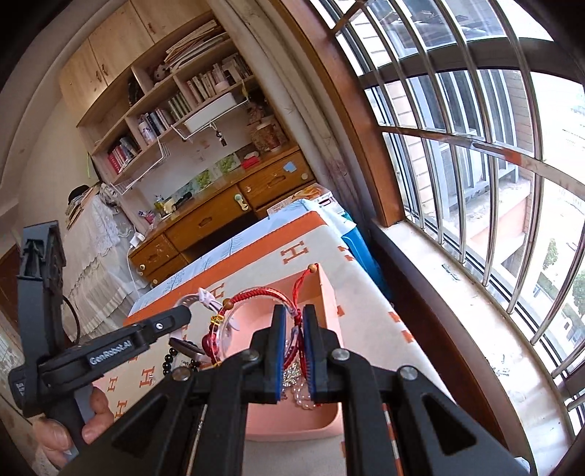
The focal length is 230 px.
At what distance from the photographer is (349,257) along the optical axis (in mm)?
312

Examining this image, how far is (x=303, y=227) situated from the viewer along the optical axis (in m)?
0.445

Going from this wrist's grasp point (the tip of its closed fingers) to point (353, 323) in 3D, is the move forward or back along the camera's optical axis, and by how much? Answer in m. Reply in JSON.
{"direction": "forward", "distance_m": 0.099}

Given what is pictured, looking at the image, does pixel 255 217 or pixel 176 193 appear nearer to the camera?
pixel 255 217

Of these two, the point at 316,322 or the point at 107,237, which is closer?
the point at 316,322

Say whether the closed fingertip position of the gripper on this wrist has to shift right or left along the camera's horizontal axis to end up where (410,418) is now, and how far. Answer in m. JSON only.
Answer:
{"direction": "right", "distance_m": 0.034}

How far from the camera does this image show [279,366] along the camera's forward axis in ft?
0.248

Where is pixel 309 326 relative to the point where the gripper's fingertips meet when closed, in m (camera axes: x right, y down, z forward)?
(0.007, -0.002, -0.029)

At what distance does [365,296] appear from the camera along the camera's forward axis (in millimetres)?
248

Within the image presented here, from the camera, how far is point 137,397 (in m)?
0.267

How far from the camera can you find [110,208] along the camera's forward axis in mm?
1114

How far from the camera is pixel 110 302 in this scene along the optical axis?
1132mm

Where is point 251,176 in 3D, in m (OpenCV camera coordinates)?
(-0.197, -0.353, 0.993)

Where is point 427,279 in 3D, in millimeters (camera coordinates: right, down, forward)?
(421, 84, 606)

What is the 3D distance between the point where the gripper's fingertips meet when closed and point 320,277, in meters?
0.111

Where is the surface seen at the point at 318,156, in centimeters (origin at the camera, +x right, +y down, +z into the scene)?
(11.5, -44.2, 96.4)

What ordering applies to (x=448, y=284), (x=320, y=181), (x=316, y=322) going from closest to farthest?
(x=316, y=322)
(x=448, y=284)
(x=320, y=181)

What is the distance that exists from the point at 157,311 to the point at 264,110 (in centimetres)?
126.9

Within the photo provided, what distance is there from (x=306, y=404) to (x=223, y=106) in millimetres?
1292

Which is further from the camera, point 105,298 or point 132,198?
point 132,198

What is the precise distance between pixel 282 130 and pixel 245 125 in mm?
338

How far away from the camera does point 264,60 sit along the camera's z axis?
2.268 ft

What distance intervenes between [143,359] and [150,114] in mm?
1446

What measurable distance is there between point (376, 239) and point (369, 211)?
0.157m

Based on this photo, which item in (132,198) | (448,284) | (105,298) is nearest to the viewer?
(448,284)

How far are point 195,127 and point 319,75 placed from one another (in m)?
0.755

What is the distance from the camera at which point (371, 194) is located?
2.854ft
